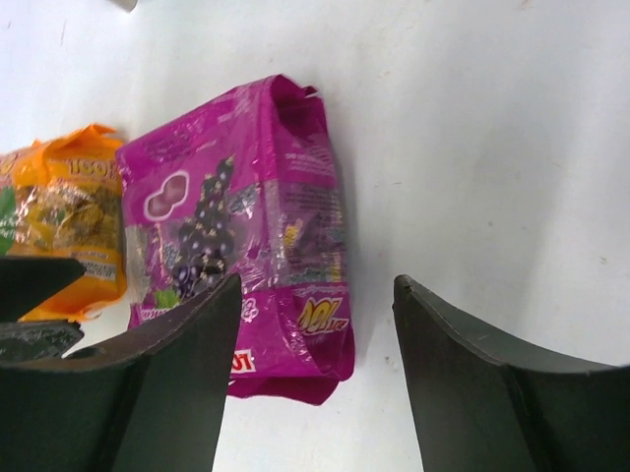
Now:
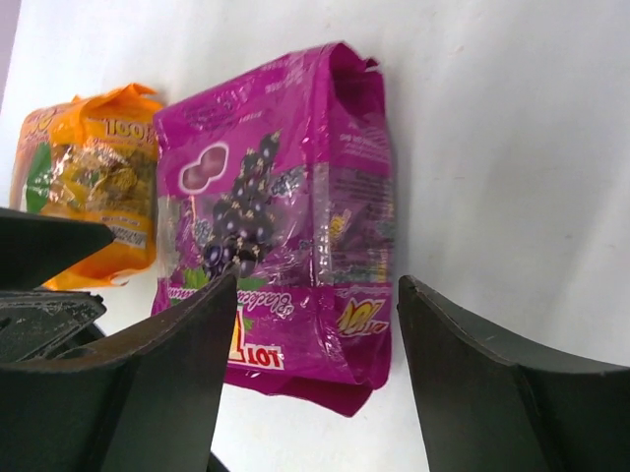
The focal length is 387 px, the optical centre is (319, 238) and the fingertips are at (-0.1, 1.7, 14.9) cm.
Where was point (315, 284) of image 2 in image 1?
[275, 287]
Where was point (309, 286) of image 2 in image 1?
[270, 290]
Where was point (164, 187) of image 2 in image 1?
[131, 217]
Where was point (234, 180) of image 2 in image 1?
[196, 204]
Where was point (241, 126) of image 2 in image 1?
[198, 154]
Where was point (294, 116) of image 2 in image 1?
[245, 141]
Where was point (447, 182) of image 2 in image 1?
[387, 188]
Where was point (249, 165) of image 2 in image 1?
[208, 189]
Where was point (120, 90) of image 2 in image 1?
[81, 131]
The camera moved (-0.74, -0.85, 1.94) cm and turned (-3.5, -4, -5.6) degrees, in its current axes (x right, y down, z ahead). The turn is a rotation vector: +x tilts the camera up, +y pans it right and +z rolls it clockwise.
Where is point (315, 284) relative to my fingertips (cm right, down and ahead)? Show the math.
Match in image 1: (275, 287)
Lens distortion: small
Corrected for the turn = (275, 287) rotated by (3.5, 4, 5.6) degrees = (299, 260)
Shift in y = 260 - 284 = -24 px
Pixels from centre = 260 - 238 = 22 px
Depth = (focal length × move down - pixels from centre × move ahead) / shift = (387 × (-0.85) - 22 × 1.94) / (-24) = (-328.95 - 42.68) / (-24) = -371.63 / (-24) = 15.5 cm
Right of the camera = (x - centre x) × depth / focal length = (315 - 319) × 15.5 / 387 = -0.2 cm
Down from the camera = (y - centre y) × depth / focal length = (284 - 238) × 15.5 / 387 = 1.8 cm
Offset = (right, down, depth) - fingertips = (-0.2, 1.8, 15.5) - (-0.1, 1.7, 14.9) = (-0.1, 0.1, 0.6) cm
Between the fingers? yes
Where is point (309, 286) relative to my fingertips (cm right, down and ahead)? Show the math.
Match in image 1: (270, 290)
Lens distortion: small
Corrected for the turn = (270, 290) rotated by (3.5, 4, 5.6) degrees = (294, 262)
Shift in y = 262 - 286 = -24 px
Pixels from centre = 262 - 238 = 24 px
Depth = (focal length × move down - pixels from centre × move ahead) / shift = (387 × (-0.85) - 24 × 1.94) / (-24) = (-328.95 - 46.56) / (-24) = -375.51 / (-24) = 15.6 cm
Right of the camera = (x - centre x) × depth / focal length = (309 - 319) × 15.6 / 387 = -0.4 cm
Down from the camera = (y - centre y) × depth / focal length = (286 - 238) × 15.6 / 387 = 1.9 cm
Offset = (right, down, depth) - fingertips = (-0.4, 1.9, 15.6) - (-0.1, 1.7, 14.9) = (-0.3, 0.2, 0.7) cm
Between the fingers? yes
